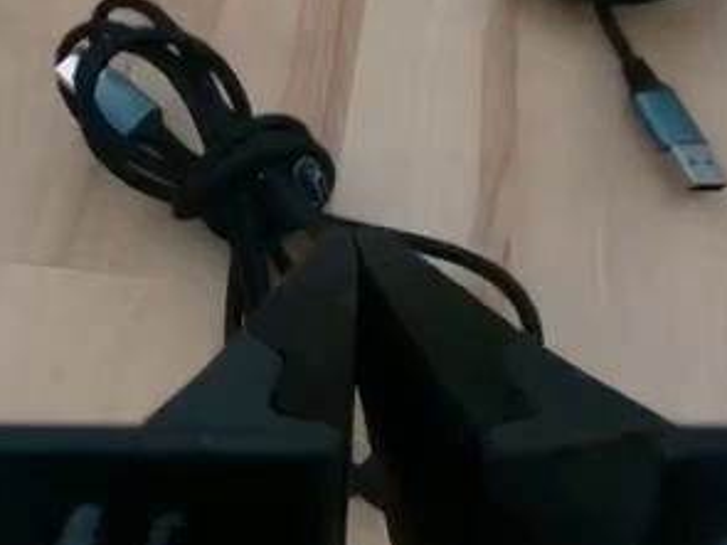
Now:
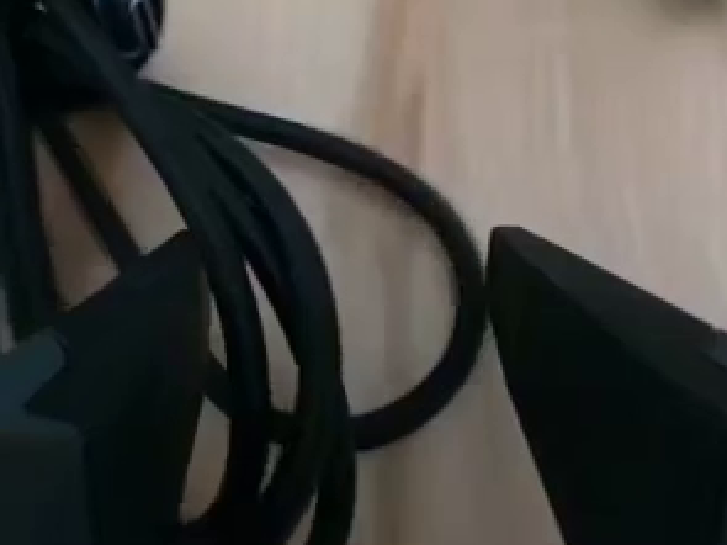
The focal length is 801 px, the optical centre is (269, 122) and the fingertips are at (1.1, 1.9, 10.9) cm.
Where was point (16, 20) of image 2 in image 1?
[253, 188]
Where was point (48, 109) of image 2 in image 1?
[270, 236]
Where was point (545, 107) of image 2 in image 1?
[588, 255]
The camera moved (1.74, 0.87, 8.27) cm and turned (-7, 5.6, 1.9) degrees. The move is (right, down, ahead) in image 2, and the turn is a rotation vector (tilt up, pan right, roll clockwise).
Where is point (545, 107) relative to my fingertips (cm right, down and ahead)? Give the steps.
Match in image 1: (588, 255)
Lens distortion: small
With the camera's turn undone = (588, 255) rotated by (7, -5.6, -1.9) degrees = (500, 144)
Shift in x = 500 - 545 = -45 px
Pixels from centre = 500 - 269 = 231 px
Depth = (focal length × move right - pixels from centre × move ahead) / shift = (801 × 1.74 - 231 × 8.27) / (-45) = (1393.74 - 1910.37) / (-45) = -516.63 / (-45) = 11.5 cm
Right of the camera = (x - centre x) × depth / focal length = (545 - 269) × 11.5 / 801 = 4.0 cm
Down from the camera = (y - centre y) × depth / focal length = (107 - 122) × 11.5 / 801 = -0.2 cm
Offset = (right, down, depth) - fingertips = (4.0, -0.2, 11.5) - (1.1, 1.9, 10.9) = (2.9, -2.1, 0.6) cm
If I closed now, would that point be between the fingertips? maybe
